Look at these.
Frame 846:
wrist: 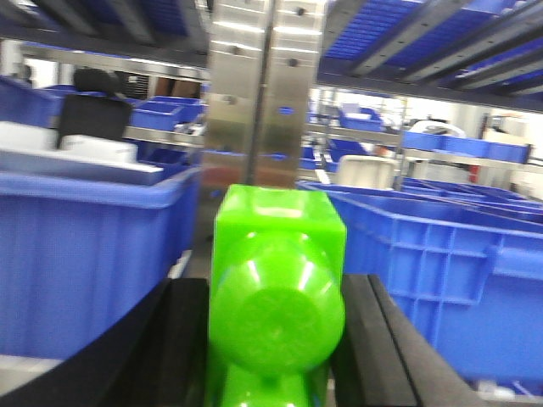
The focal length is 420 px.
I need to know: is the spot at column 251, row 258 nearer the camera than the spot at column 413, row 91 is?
Yes.

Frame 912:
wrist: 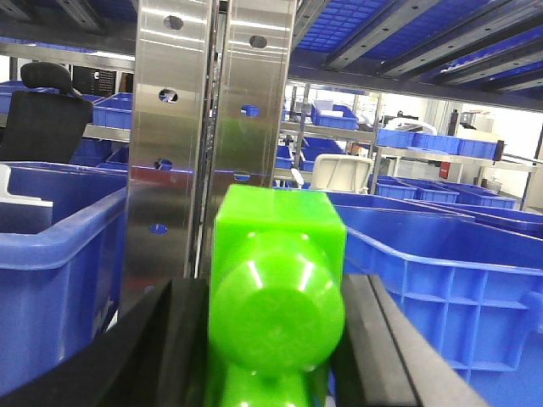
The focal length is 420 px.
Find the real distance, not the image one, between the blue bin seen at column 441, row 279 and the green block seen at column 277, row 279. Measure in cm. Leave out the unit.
25.4

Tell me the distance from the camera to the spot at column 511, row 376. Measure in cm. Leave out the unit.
30.9

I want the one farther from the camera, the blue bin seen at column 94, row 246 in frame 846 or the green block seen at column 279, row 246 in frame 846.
blue bin

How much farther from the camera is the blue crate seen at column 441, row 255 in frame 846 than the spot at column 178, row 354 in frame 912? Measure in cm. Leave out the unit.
32.1

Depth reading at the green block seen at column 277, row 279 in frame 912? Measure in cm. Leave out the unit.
8.1

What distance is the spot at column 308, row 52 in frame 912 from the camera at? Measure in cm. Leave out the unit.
104.0

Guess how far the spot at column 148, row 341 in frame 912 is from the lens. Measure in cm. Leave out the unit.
8.8

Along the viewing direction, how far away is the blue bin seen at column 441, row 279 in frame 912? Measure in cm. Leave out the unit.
29.7

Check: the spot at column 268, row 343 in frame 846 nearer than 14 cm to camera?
Yes.

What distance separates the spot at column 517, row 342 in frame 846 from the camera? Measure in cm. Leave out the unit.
41.8

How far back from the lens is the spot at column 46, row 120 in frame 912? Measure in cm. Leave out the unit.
227.5

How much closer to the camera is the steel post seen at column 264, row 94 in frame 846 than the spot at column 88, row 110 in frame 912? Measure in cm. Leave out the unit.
189.1

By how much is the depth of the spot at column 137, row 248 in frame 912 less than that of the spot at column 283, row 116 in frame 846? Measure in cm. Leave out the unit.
11.3

